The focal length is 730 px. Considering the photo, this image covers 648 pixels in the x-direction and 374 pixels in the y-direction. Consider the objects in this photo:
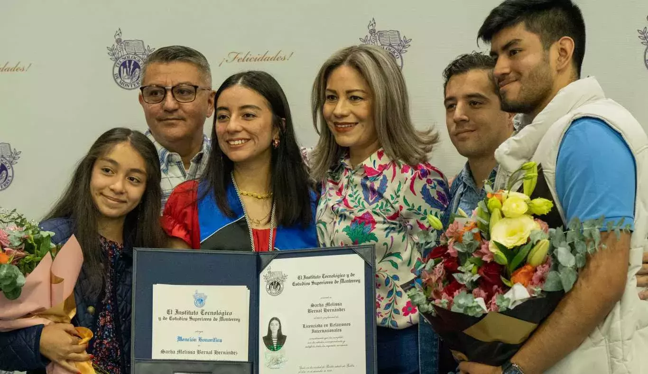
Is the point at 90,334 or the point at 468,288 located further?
the point at 90,334

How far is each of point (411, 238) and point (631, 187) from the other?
0.87 metres

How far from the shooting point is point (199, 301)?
7.49 ft

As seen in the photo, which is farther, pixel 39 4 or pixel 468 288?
pixel 39 4

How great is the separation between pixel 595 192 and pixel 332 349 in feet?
2.98

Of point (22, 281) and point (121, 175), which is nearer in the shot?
point (22, 281)

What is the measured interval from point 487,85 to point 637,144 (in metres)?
0.97

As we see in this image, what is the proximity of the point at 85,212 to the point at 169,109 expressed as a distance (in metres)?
0.82

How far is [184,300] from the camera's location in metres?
2.29

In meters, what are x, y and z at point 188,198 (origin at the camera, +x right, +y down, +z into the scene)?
(-0.51, 0.04, 2.72)

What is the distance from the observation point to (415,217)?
2586 mm

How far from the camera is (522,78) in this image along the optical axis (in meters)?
2.24

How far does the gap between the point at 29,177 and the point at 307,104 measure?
1477 millimetres

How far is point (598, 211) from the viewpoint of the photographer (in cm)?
183

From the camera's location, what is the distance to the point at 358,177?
264 centimetres

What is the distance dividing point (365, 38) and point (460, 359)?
1.79m

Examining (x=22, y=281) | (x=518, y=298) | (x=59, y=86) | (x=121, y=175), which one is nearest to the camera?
(x=518, y=298)

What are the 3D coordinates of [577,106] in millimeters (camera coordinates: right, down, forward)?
(715, -228, 2049)

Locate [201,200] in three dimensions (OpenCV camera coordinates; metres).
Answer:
(-0.45, 0.05, 2.70)

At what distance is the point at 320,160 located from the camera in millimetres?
2812

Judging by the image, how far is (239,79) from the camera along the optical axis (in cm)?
278

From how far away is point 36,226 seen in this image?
238 centimetres

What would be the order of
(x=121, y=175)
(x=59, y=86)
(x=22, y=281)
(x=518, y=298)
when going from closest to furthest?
1. (x=518, y=298)
2. (x=22, y=281)
3. (x=121, y=175)
4. (x=59, y=86)
